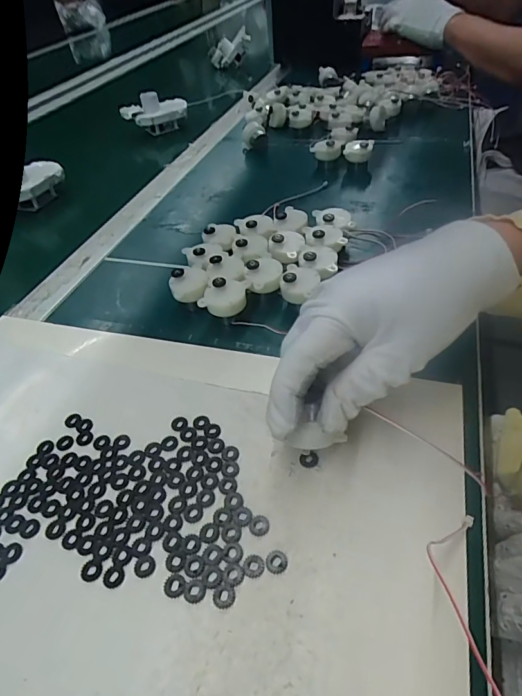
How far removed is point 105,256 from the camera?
437 millimetres

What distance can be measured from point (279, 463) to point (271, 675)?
10.1 cm

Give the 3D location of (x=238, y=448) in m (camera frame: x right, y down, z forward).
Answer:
(-0.014, 0.062, 0.263)

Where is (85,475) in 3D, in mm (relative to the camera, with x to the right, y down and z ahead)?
(-107, 77, 260)

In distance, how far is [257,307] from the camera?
1.194ft

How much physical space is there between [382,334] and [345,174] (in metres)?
0.361

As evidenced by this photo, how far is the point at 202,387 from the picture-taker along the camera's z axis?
0.985ft

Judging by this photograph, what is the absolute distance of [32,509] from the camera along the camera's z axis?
9.75 inches

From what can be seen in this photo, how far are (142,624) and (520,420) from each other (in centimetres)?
39.6

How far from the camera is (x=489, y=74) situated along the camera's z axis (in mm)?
652

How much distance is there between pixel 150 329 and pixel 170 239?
0.138m

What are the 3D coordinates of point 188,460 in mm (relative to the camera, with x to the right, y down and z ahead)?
(-44, 68, 260)

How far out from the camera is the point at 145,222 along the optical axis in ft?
1.568

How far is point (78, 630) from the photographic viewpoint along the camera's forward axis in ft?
0.662

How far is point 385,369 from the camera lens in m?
0.223

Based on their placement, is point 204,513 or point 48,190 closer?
point 204,513

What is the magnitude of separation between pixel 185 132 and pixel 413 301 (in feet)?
2.048

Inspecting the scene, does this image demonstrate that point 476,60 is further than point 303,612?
Yes

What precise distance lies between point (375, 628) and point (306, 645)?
0.105ft

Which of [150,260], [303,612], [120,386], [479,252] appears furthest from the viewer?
[150,260]

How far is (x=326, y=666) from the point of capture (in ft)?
0.594

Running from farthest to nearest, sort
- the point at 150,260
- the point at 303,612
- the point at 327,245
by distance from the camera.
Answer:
the point at 150,260, the point at 327,245, the point at 303,612

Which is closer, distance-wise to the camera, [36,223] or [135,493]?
[135,493]
